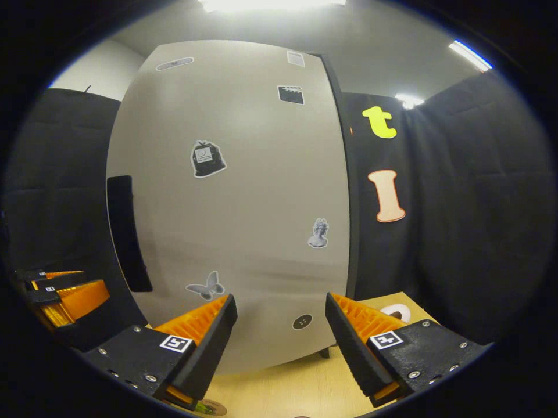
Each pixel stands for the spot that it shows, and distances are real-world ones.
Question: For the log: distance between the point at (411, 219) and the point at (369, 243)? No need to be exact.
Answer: 11 inches

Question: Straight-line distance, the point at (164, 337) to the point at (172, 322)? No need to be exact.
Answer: 1 inch

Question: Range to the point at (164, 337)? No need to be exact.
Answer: 2 inches

